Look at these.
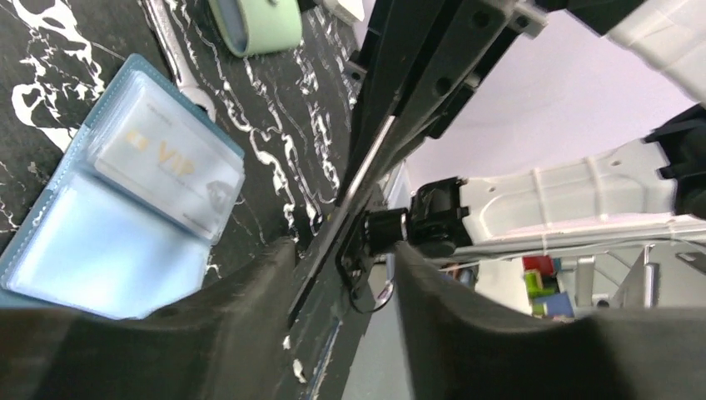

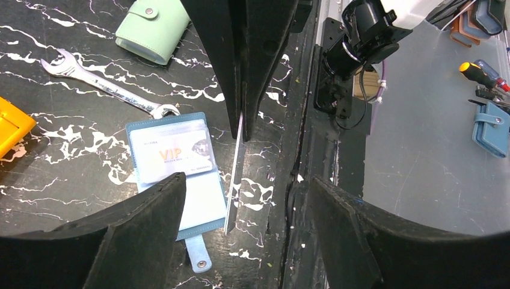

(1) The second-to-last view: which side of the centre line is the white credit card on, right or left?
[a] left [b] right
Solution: [a]
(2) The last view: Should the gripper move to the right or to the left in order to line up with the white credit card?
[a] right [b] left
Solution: [b]
